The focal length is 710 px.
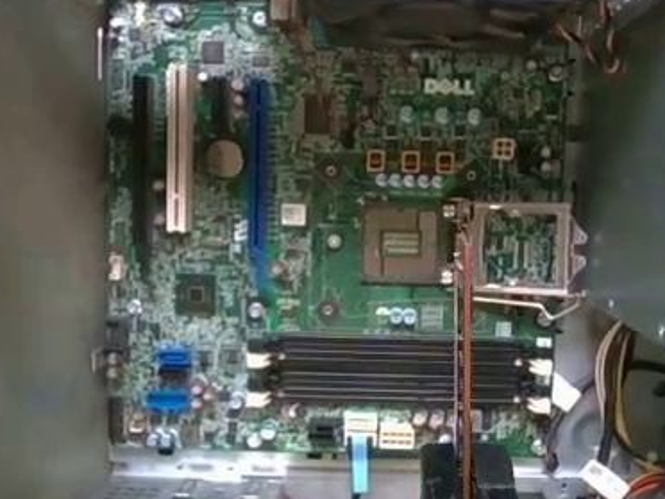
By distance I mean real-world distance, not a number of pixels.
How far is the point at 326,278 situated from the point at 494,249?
0.302 feet

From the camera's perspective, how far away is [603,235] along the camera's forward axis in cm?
31.9

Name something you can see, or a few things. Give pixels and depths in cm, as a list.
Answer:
- processor socket (404, 245): 37.9 cm
- motherboard (333, 226): 38.2 cm
- thin blue lead (358, 469): 37.6 cm

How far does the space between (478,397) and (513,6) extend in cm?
21.3

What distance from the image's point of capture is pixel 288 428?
394 mm

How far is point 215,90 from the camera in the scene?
0.38m

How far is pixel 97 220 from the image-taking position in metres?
0.39

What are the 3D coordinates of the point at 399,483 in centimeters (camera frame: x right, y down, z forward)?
(3.9, 13.6, 40.8)

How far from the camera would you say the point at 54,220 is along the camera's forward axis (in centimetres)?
34.4

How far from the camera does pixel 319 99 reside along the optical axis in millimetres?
378

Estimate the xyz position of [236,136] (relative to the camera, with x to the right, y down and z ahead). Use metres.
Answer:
(-0.050, -0.060, 0.382)

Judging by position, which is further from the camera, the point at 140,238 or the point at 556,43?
the point at 140,238

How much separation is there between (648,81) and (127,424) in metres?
0.32

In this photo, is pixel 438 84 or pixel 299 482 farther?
pixel 299 482

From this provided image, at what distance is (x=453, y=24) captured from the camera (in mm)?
282

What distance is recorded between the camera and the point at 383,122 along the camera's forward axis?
14.78 inches

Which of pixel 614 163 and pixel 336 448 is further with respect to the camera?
pixel 336 448

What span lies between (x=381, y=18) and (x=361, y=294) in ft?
0.52
